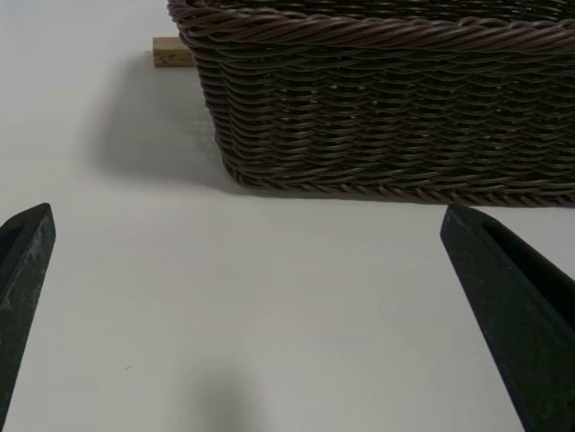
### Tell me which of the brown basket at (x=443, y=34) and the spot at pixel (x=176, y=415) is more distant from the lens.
The brown basket at (x=443, y=34)

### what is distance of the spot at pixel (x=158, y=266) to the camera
26.4 centimeters

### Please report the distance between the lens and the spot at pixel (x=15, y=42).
43.1 centimeters

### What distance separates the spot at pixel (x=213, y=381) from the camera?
22.1 centimeters

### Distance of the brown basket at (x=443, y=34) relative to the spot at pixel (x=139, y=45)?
28.6 centimeters

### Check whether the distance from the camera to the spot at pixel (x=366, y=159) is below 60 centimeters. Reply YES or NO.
YES

